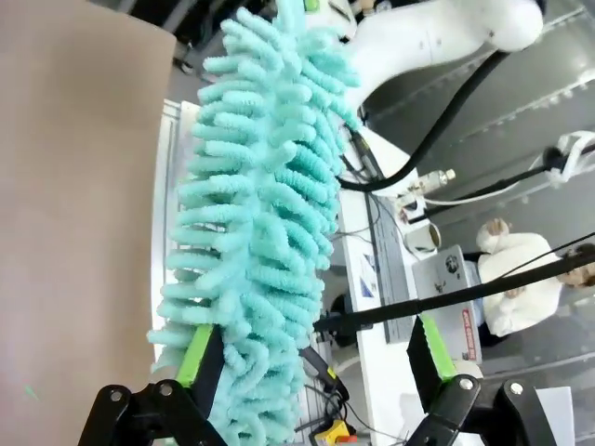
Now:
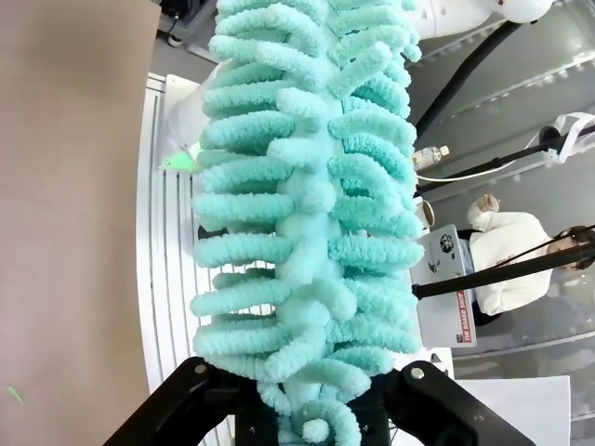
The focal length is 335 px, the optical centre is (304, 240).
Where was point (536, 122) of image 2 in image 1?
[545, 143]
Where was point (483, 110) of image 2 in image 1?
[491, 133]
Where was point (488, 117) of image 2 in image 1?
[496, 140]
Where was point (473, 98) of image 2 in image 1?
[480, 122]
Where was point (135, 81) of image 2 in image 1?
[150, 109]
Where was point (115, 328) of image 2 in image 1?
[130, 336]
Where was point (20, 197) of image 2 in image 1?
[44, 211]
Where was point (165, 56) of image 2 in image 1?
[180, 82]
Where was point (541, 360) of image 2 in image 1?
[553, 380]
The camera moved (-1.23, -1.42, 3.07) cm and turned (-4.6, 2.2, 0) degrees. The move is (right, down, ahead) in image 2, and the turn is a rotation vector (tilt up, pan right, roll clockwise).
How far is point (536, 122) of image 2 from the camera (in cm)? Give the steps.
Same point in image 1: (545, 143)
Lens distortion: too large to triangulate
Estimated depth ≈ 206.1 cm
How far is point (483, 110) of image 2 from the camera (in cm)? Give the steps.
Same point in image 1: (491, 133)
Lens distortion: too large to triangulate
Estimated depth ≈ 229.5 cm
